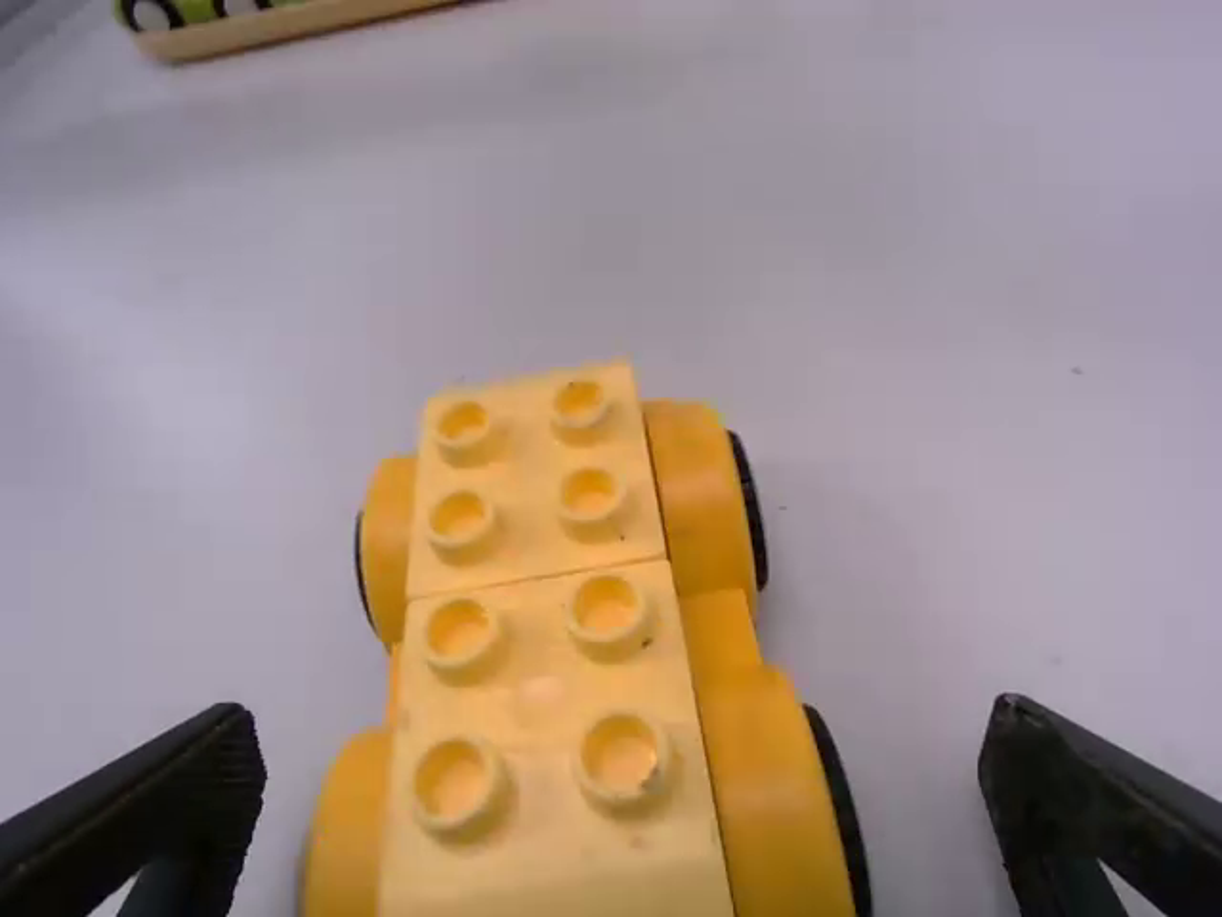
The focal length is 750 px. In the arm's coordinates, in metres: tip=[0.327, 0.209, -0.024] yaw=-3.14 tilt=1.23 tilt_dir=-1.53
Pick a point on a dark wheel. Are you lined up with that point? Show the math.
Dark wheel: pixel (837, 782)
Spot straight below the gripper: (618, 741)
Offset right in the picture ≈ 0.025 m
Offset up in the picture ≈ -0.010 m
Picture right, in the arm's axes = (cos(yaw), sin(yaw)) = (cos(-3.14), sin(-3.14)) = (-1.000, -0.002)
Picture up, in the arm's axes = (-sin(yaw), cos(yaw)) = (0.002, -1.000)
Move = offset right × picture right + offset up × picture up = 0.025 × (-1.000, -0.002) + (-0.010) × (0.002, -1.000) = (-0.025, 0.010) m
Goal = tip + move = (0.327, 0.209) + (-0.025, 0.010) = (0.302, 0.219) m
Length of the move = √((-0.025)² + 0.010²) = 0.027 m
Lined up (within 0.02 m)? 0.027 ≥ 0.02, so no
